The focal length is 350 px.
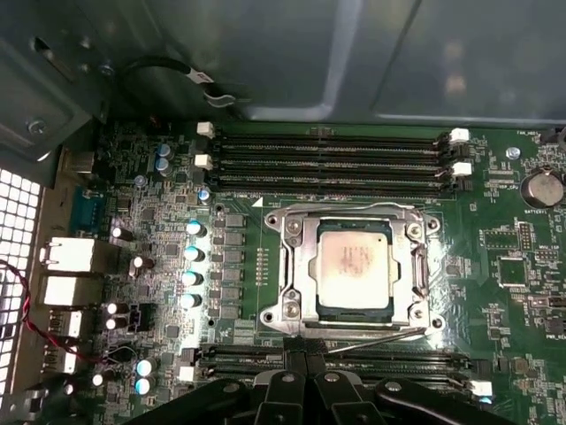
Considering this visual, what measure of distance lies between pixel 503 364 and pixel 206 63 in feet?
0.733

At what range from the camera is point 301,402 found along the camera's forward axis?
0.094m

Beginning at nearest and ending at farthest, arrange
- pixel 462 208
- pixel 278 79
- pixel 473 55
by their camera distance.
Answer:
pixel 473 55 < pixel 278 79 < pixel 462 208

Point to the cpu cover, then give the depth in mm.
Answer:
(301, 266), 196 mm

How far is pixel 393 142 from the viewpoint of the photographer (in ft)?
0.696

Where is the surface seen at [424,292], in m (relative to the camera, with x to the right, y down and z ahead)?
(0.078, 0.041, 0.192)

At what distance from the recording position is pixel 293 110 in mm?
217

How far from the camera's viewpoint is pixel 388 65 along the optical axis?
0.166 meters

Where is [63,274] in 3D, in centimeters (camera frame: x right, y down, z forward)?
(-11.4, 3.0, 17.9)

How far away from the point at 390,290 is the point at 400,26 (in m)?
0.129

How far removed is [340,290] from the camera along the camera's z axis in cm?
19.2

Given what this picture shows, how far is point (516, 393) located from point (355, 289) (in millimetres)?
103

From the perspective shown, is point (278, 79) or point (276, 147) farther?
point (276, 147)

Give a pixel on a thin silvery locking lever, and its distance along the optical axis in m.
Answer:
(355, 345), 0.191 m

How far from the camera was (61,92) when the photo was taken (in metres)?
0.149

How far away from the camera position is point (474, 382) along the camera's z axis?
172 millimetres

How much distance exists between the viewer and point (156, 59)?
164mm

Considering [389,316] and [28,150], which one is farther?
[389,316]

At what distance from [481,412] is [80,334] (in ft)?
0.609
